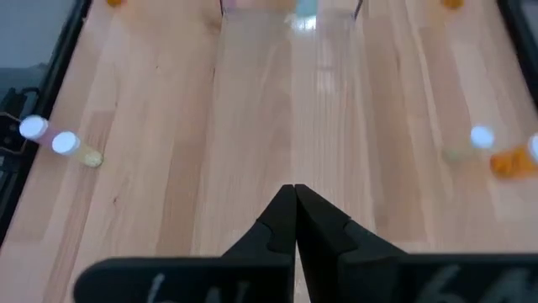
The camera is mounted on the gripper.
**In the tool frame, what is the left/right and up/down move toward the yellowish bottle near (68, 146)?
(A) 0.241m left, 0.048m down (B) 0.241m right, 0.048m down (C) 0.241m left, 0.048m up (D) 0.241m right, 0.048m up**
(A) 0.241m left, 0.048m down

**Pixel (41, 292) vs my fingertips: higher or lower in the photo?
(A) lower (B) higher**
(A) lower

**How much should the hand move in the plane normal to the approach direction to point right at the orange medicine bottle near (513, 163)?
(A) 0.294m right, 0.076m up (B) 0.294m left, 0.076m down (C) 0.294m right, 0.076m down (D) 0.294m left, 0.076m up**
(C) 0.294m right, 0.076m down

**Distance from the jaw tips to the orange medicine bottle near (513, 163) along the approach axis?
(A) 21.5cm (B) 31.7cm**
(A) 21.5cm

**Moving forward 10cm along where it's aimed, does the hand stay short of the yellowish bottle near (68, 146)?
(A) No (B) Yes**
(B) Yes

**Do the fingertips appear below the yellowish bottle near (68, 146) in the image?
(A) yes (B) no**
(A) yes

